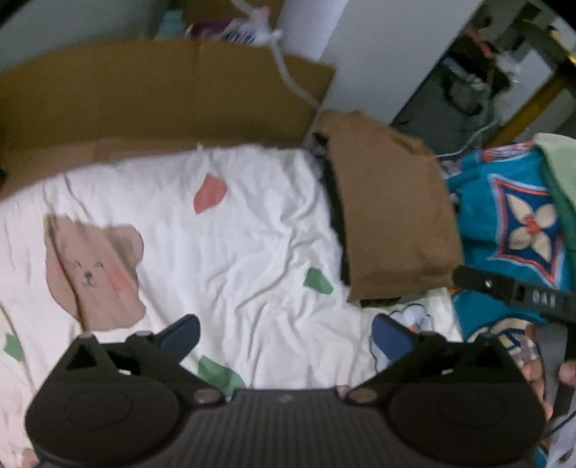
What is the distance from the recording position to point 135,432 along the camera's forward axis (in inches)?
1.58

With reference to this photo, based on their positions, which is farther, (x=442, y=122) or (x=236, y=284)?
(x=442, y=122)

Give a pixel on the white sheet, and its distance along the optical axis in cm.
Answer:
(234,234), 41.5 cm

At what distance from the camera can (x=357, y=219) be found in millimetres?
377

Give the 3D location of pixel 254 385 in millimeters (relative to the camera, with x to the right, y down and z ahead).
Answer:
(-44, 182, 331)

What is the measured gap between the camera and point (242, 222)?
0.43m

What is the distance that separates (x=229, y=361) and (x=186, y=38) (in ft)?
1.63

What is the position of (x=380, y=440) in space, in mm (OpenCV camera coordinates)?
(19, 38, 42)

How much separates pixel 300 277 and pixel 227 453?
0.38 m

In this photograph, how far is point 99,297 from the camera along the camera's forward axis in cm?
30.8

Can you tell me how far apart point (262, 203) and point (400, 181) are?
0.806 ft

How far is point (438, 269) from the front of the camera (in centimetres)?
41.6

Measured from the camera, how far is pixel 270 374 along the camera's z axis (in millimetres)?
345

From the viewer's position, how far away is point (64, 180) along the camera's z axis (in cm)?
34.5

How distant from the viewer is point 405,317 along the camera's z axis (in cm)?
44.4

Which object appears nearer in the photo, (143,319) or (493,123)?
(143,319)

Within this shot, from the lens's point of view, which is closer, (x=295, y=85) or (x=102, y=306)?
(x=102, y=306)

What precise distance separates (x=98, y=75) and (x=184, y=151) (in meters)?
0.24
